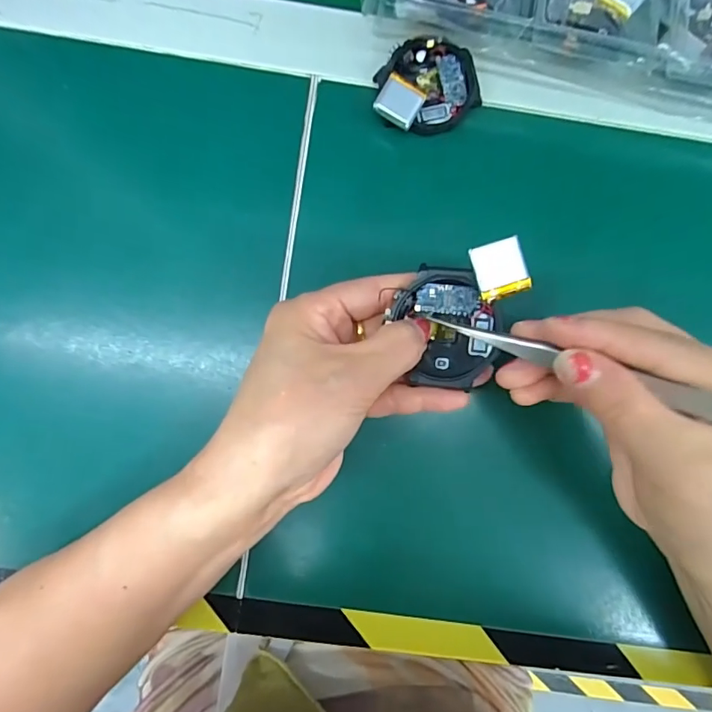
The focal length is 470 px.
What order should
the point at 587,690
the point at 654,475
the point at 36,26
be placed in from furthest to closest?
the point at 587,690, the point at 36,26, the point at 654,475

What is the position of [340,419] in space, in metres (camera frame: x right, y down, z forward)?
(-0.006, 0.023, 0.173)

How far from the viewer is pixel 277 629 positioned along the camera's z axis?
24.7cm

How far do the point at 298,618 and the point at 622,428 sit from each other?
190 mm

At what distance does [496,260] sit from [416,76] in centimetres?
13.2

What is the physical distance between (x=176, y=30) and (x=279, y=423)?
0.743ft

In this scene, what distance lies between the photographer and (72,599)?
184mm

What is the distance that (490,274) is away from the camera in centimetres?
19.2

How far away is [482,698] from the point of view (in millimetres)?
376

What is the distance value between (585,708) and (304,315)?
3.983 feet

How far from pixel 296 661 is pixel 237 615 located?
0.444 feet

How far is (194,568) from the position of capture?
18.6 cm

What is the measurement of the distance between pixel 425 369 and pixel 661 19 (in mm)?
226

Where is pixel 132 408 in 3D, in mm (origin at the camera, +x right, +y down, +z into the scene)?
(-194, 46, 405)

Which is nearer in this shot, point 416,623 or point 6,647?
point 6,647

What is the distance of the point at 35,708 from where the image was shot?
190mm

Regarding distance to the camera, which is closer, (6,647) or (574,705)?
(6,647)

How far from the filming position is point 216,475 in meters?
0.170

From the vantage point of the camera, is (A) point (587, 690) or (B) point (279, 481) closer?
(B) point (279, 481)

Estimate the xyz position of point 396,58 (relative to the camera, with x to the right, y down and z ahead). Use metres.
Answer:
(0.022, -0.158, 0.247)

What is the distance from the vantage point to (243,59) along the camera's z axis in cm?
25.6

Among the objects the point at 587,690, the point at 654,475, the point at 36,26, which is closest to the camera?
the point at 654,475

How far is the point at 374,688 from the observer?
12.85 inches
